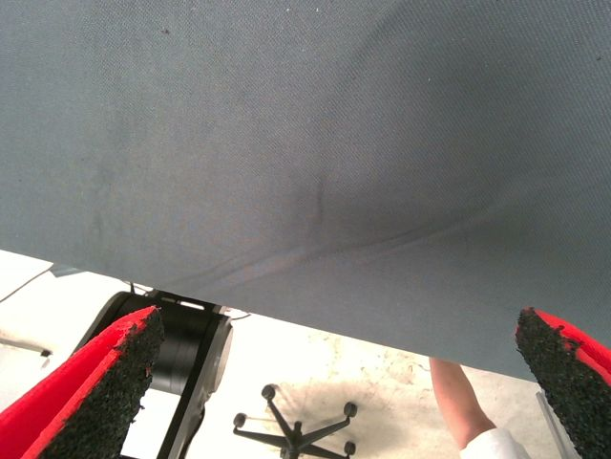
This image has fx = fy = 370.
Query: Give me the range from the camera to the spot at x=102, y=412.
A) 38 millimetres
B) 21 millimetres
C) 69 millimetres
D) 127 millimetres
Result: C
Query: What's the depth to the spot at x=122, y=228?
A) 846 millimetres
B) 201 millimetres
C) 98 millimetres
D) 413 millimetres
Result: B
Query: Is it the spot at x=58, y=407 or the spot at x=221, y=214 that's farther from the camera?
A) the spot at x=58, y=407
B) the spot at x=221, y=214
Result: B
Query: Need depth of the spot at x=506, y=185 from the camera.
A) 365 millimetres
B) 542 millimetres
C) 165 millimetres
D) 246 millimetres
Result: C
